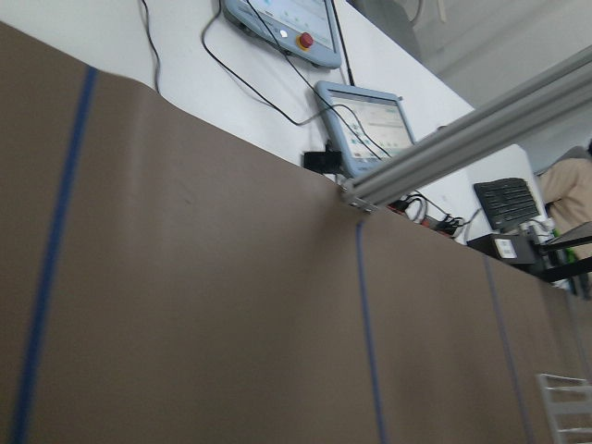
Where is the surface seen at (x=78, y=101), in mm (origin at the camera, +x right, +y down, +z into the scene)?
(-219, -124, 431)

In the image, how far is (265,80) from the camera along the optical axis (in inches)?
31.82

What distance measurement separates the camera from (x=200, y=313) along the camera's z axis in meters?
0.441

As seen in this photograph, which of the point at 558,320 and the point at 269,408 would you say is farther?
the point at 558,320

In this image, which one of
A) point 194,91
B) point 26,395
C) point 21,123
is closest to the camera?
point 26,395

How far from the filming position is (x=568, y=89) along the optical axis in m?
0.437

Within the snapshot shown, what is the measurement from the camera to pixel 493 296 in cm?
87.8

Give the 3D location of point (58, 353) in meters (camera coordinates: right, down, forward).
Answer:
(-0.192, 0.104, 0.347)

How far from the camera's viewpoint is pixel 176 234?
1.487ft

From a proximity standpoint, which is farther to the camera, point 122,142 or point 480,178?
point 480,178

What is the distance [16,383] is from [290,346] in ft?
0.894

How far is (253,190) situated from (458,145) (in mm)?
258

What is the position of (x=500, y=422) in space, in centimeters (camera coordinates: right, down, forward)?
(34.7, 33.6, 72.8)

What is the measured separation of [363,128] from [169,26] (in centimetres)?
43.0

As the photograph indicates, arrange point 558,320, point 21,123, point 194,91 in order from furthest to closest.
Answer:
point 558,320, point 194,91, point 21,123

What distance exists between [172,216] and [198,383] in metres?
0.171

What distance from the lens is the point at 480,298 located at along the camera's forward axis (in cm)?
84.0

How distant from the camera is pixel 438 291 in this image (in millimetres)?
752

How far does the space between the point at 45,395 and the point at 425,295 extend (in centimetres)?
56.4

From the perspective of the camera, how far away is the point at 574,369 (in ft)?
3.296

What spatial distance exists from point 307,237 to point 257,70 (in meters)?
0.384

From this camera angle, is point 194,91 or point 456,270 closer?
point 194,91

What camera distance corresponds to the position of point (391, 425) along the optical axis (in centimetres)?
56.0
